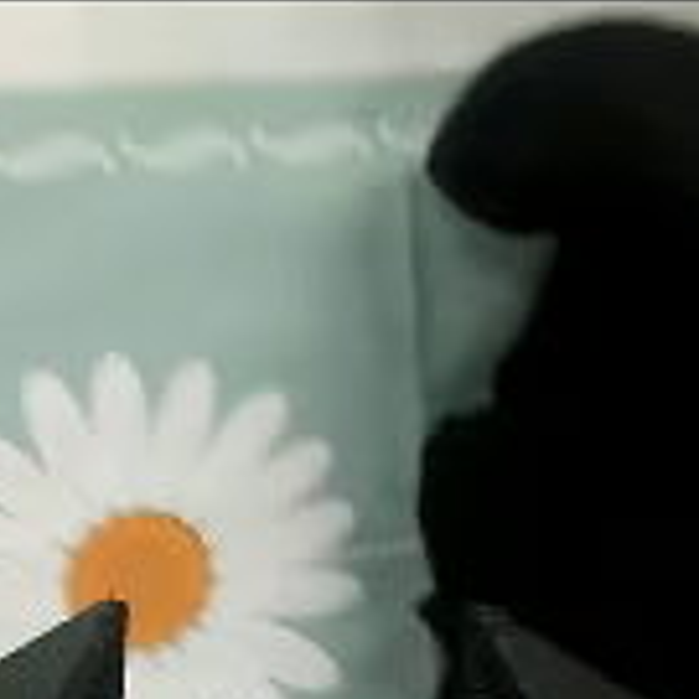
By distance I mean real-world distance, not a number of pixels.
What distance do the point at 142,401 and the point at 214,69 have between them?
88mm

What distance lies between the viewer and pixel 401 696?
0.338m

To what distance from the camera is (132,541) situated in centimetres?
31.6

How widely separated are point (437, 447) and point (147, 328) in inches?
3.37

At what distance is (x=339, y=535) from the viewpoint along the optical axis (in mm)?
334

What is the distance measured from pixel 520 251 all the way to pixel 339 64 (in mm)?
71

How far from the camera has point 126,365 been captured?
31.8 centimetres

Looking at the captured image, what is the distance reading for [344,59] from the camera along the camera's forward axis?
340 millimetres

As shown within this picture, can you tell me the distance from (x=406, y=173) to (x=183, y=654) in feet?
0.468

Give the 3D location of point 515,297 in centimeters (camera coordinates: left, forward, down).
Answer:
(-4.6, 35.3, -1.4)

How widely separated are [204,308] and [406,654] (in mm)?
110

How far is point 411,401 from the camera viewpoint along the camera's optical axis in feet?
1.124

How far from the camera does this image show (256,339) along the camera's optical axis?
1.080ft

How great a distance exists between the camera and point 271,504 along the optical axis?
0.328 meters

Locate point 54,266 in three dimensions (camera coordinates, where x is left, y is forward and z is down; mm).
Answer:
(74, 313, -21)

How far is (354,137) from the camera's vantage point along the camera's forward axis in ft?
1.116

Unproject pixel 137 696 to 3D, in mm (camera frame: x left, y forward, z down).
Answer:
(55, 314, 90)

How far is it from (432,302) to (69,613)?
0.128 meters
